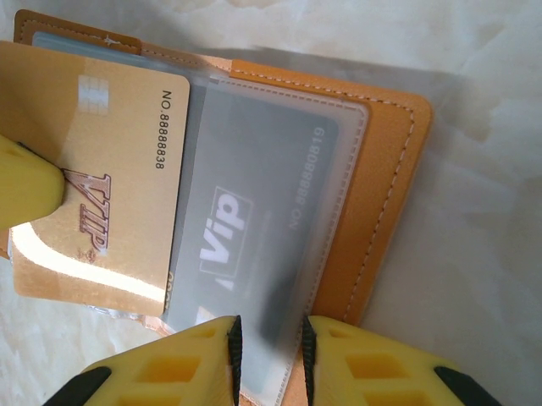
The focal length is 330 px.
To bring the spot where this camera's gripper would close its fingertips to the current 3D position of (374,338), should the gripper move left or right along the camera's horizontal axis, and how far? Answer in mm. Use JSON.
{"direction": "right", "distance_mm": 23}

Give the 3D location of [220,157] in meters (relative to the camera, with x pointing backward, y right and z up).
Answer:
(-0.101, -0.015, 0.015)

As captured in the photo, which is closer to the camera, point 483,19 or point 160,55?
point 483,19

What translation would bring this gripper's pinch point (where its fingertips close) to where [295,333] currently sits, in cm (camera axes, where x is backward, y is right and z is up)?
(-0.1, 0.6, -0.1)

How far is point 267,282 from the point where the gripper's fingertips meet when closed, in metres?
0.014

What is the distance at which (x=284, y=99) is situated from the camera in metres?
0.089

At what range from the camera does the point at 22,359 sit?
20.0 centimetres

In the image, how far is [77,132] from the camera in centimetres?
10.3

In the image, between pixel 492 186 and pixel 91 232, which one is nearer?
pixel 492 186

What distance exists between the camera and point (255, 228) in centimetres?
9.8

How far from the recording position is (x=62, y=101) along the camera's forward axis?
10.0 cm

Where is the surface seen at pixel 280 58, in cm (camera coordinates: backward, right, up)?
(-9.8, 0.3, 4.4)

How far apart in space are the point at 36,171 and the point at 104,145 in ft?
0.067

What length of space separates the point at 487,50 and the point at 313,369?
8.4 cm

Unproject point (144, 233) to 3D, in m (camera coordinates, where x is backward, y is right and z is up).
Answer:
(-0.115, -0.044, -0.009)

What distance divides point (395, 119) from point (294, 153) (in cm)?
2.6

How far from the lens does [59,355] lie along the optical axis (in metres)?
0.176

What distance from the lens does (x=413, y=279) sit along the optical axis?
0.082m

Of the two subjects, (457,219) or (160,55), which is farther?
(160,55)

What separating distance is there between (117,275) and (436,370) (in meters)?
0.104

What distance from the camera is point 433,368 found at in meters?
0.062

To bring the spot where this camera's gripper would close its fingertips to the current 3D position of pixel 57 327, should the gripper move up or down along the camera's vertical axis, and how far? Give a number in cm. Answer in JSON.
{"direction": "down", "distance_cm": 2.9}

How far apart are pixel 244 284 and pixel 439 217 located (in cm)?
5.7

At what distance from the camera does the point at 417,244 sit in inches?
3.21
